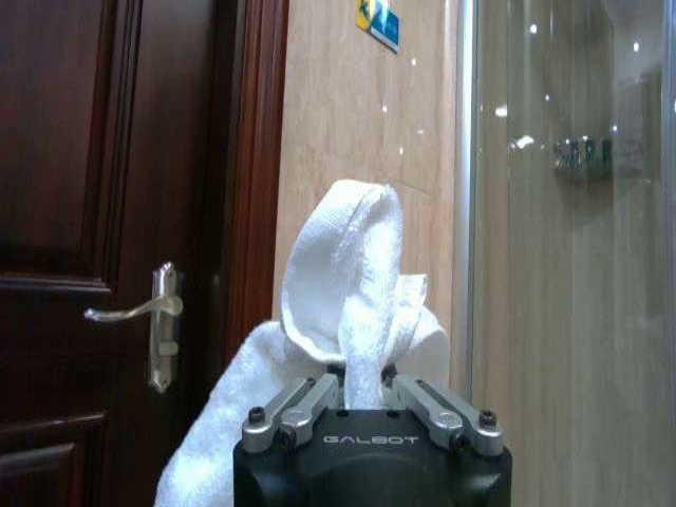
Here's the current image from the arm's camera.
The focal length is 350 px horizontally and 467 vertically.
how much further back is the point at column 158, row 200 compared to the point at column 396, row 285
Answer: 36.2 centimeters
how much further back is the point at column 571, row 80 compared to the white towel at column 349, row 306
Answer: 55.1 centimeters
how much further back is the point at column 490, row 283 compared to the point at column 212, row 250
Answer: 28.3 centimeters
